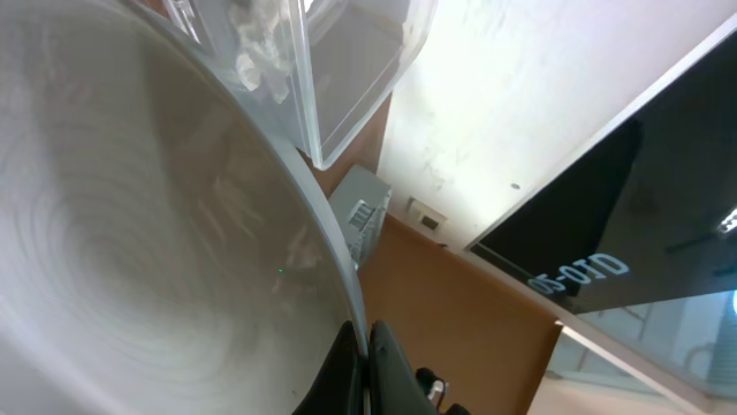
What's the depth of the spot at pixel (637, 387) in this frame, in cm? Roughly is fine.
141 centimetres
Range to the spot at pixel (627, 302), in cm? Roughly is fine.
98 centimetres
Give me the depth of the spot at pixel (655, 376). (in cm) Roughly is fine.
117 centimetres
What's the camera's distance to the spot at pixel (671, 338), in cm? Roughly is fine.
100 centimetres
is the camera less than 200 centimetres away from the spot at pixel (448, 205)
yes
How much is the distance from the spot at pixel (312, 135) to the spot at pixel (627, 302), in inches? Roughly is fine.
42 inches
